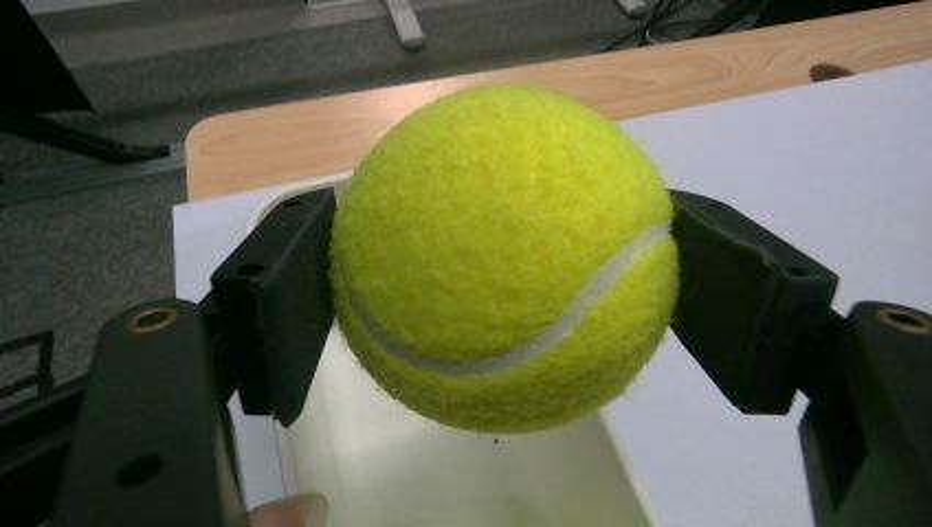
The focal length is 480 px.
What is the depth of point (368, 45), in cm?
143.4
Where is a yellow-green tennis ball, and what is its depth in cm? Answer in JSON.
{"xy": [502, 249], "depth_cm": 6.1}
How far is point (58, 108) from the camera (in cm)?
99.1
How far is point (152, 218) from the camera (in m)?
1.064
